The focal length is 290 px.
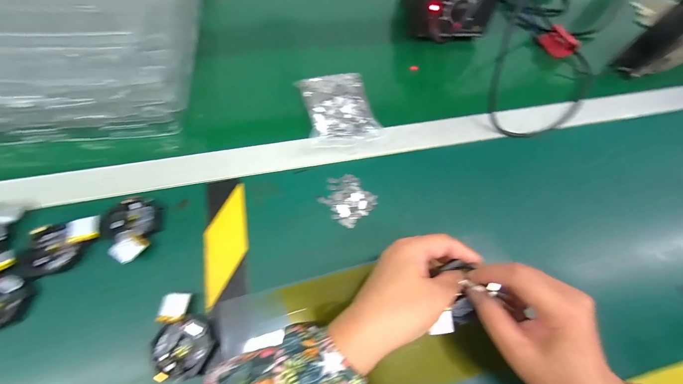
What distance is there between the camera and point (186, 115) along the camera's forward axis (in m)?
0.568

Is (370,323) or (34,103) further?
(34,103)

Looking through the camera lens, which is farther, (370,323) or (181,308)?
(181,308)

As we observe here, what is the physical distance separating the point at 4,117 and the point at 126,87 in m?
0.148

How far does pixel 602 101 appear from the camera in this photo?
423mm

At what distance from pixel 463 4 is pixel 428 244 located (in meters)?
0.406

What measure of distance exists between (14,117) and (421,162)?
651 millimetres

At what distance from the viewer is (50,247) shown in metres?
0.287

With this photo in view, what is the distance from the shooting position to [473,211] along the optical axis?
2.312 feet

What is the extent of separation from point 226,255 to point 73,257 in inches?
5.69

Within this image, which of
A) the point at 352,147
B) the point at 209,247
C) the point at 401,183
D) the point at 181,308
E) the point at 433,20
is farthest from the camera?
the point at 401,183

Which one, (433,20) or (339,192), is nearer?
(339,192)

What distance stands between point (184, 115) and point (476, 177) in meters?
0.641

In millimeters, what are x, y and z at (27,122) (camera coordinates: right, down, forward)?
(-356, -79, 326)

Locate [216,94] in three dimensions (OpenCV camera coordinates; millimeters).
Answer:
(-264, -205, 606)

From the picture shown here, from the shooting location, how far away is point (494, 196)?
0.671 meters

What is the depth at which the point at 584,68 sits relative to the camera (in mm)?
476

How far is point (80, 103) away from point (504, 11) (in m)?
0.686

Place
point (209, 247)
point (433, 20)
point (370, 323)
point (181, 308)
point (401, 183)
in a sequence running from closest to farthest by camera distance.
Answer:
point (370, 323) → point (181, 308) → point (209, 247) → point (433, 20) → point (401, 183)

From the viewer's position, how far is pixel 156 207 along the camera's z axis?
0.309 m

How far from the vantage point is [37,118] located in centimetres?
32.2

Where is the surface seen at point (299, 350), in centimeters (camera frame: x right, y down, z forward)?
(-2.8, 10.6, 19.2)

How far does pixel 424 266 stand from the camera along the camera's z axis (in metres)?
0.227
